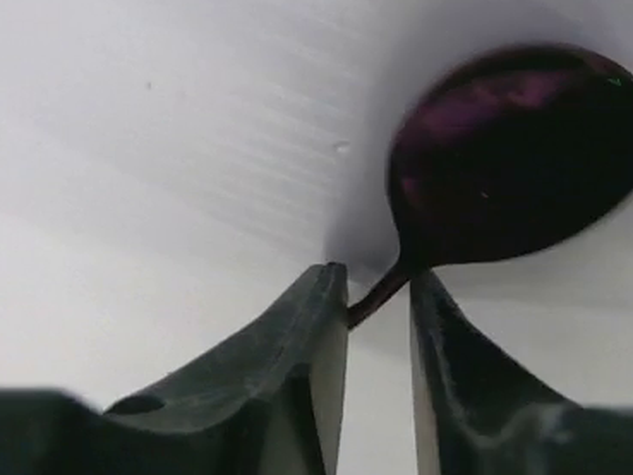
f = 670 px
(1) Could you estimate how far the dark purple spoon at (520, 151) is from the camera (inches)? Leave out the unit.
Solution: 4.5
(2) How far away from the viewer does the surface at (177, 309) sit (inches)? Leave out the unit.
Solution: 7.2
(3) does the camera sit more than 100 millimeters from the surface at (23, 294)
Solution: yes
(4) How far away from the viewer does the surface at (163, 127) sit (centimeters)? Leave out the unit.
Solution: 14.0
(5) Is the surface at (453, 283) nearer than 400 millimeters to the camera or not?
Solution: yes
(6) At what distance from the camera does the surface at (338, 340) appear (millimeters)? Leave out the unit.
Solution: 113
